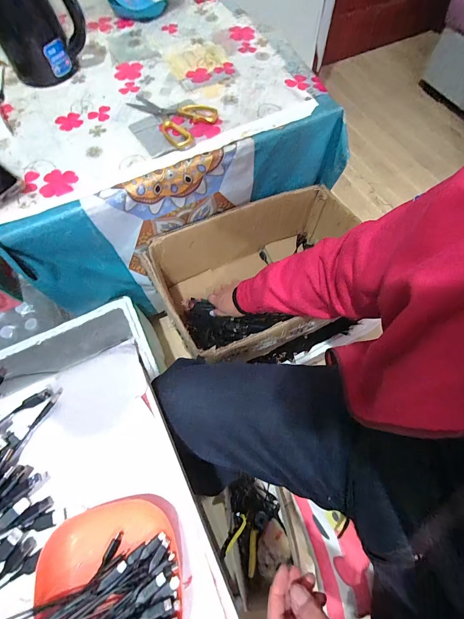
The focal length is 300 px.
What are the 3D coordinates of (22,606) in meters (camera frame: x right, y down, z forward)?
(-0.207, 0.295, 0.297)

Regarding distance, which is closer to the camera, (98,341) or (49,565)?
(49,565)

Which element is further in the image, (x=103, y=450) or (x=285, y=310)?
(x=285, y=310)

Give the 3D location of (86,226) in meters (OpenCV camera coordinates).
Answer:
(-0.257, -0.147, 0.527)

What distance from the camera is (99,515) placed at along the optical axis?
332 millimetres

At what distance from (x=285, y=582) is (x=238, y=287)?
1.454 feet

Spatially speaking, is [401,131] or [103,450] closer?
[103,450]

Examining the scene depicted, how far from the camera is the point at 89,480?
34.9 centimetres

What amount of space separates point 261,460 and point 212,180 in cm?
48.8

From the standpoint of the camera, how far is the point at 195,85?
0.60m

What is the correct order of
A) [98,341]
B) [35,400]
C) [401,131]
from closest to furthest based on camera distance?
[35,400] < [98,341] < [401,131]

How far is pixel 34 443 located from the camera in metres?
0.37

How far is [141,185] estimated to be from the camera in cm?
50.7

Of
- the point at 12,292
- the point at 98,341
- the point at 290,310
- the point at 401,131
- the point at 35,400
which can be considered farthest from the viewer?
the point at 401,131

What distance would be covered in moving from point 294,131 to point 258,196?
14.7 cm

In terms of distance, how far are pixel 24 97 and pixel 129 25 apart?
31.2 centimetres

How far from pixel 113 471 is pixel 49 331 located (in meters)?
0.51

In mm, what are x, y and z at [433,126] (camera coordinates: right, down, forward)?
(855, -776, 1239)

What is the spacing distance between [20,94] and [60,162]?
222 millimetres

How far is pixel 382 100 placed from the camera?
49.67 inches

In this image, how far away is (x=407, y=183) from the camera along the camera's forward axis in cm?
115.1

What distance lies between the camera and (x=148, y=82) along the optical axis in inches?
23.81

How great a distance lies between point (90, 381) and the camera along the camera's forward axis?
39.2 centimetres
